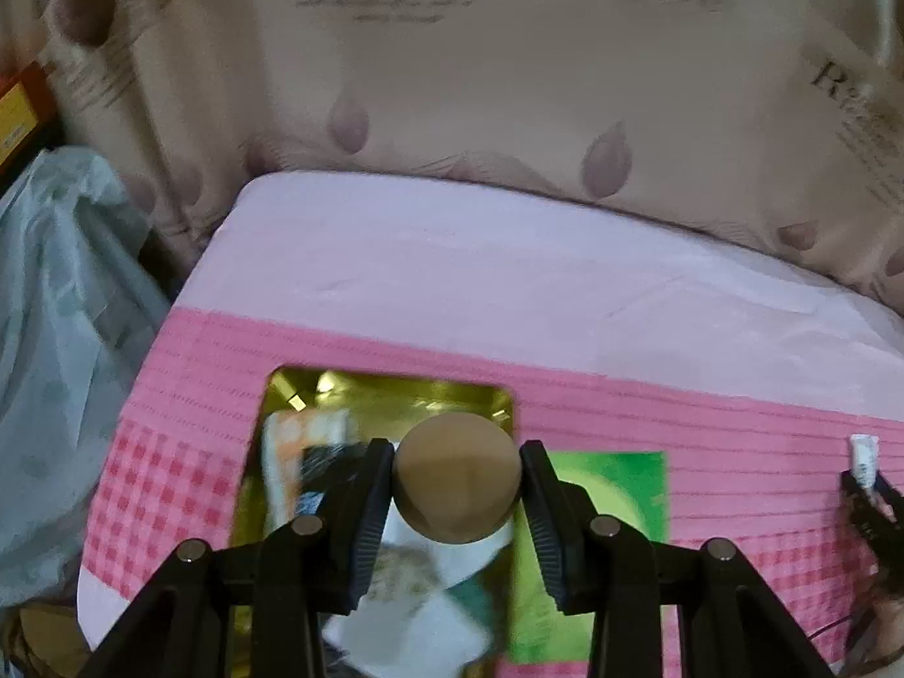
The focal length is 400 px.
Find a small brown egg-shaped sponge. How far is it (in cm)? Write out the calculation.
Location: (456, 467)
Endpoints: (393, 471), (519, 484)
Apparent span = √((519 - 393)² + (484 - 471)²) = 127 px
Physical span ≈ 3.6 cm
Depth = focal length × physical span / apparent span = 400 × 3.6 / 127 = 11.3 cm
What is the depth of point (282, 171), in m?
0.47
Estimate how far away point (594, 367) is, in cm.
32.6
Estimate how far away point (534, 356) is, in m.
0.33
